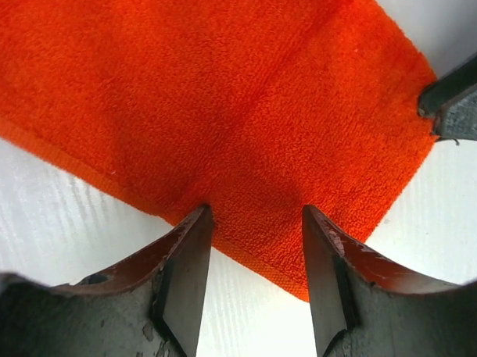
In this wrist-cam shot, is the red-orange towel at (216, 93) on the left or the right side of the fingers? left
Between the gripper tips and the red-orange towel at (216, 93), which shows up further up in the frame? the red-orange towel at (216, 93)
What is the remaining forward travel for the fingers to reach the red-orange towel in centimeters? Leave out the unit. 3
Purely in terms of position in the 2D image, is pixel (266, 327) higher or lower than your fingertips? lower
